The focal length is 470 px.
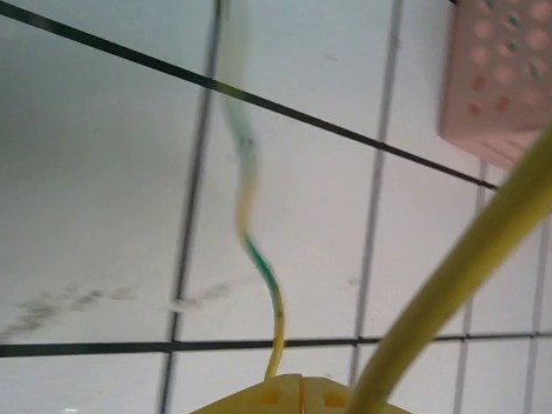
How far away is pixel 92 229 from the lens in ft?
0.509

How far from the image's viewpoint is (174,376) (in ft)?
0.564

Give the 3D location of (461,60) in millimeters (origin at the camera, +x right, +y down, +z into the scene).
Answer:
(105, -82, 260)

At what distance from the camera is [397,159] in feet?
0.806

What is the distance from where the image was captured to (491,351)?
0.307 m

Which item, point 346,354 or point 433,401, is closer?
point 346,354

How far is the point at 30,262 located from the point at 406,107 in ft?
0.634

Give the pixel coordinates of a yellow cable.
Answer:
(516, 238)

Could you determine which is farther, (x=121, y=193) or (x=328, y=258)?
(x=328, y=258)

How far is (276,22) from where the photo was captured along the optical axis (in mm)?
198

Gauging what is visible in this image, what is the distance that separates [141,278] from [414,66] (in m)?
0.182

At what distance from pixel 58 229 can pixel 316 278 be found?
111 mm

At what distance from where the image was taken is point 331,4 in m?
0.217

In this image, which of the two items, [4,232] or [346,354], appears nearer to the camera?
[4,232]

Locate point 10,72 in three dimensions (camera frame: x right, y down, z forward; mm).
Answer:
(-78, -40, 141)

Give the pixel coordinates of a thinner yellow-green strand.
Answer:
[245, 212]

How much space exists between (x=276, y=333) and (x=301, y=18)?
0.138 m

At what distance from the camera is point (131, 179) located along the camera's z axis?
16.3cm

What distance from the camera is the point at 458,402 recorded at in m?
0.284
